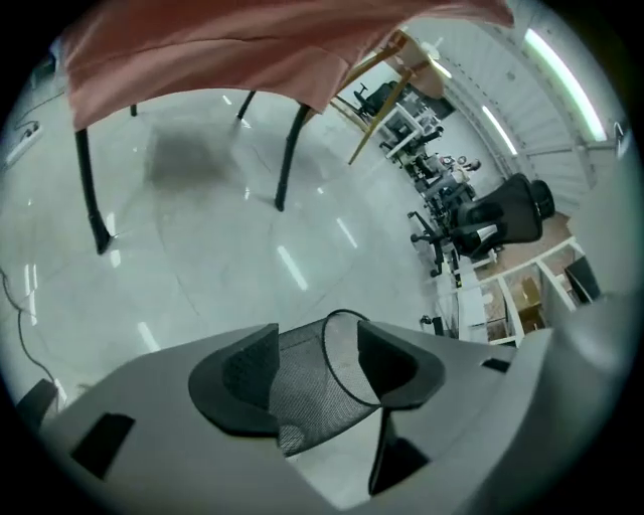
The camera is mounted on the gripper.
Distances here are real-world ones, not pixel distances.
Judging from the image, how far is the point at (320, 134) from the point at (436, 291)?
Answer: 1.578 meters
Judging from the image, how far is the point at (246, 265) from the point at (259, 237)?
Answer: 0.088 meters
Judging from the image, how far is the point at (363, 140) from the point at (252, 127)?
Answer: 0.676 meters
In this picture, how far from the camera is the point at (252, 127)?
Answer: 0.565 meters
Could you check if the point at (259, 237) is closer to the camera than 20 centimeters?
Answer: no
